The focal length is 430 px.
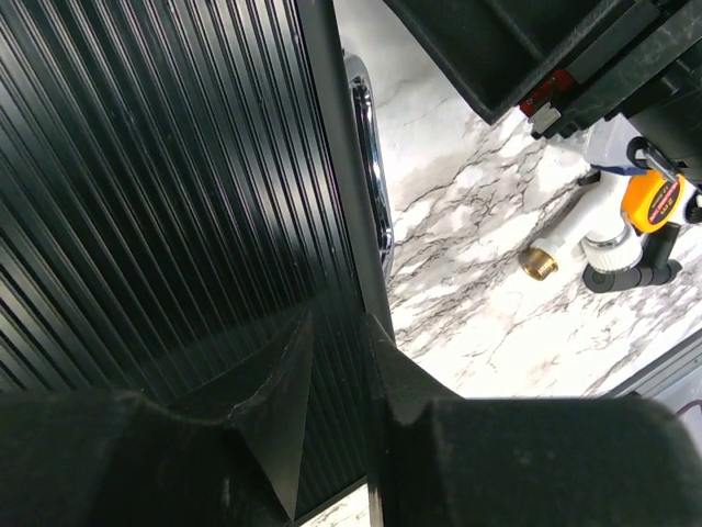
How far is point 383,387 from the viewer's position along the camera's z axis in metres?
0.082

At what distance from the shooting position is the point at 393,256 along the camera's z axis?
257 mm

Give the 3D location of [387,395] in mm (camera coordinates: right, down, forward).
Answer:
(6, 23, 78)

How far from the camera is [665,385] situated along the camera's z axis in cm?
62.5

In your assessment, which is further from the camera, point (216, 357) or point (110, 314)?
point (216, 357)

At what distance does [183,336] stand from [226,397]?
7.2cm

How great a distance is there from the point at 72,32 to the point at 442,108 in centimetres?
17.8

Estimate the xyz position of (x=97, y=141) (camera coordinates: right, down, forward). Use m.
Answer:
(-0.064, -0.032, 0.106)

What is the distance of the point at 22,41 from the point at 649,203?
395mm

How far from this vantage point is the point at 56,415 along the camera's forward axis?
0.108 feet

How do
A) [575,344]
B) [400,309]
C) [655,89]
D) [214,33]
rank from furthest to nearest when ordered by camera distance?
[575,344] > [400,309] > [655,89] > [214,33]

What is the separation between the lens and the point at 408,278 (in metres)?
0.274

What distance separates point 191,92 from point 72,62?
2.6 centimetres

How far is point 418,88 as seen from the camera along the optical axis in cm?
21.8

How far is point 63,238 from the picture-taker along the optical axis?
0.113 metres

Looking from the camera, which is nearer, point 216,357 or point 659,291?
point 216,357

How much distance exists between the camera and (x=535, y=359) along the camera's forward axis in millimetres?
402

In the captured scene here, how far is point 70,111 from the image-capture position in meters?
0.101

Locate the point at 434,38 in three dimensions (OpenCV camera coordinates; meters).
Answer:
(0.027, -0.078, 0.145)

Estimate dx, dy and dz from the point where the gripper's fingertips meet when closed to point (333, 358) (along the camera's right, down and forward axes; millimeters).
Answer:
(-2, 19, 32)

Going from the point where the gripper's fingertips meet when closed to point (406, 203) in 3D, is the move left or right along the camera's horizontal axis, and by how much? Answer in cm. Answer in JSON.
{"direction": "right", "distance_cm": 3.6}

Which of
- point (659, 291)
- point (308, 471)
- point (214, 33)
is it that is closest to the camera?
point (214, 33)

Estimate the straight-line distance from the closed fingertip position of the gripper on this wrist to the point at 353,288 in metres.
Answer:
0.023

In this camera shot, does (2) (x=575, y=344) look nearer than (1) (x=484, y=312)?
No

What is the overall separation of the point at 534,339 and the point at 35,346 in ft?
1.207

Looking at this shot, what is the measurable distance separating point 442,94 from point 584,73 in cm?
9.8

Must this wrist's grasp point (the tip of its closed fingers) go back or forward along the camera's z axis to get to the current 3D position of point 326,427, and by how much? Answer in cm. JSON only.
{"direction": "forward", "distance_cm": 4.9}
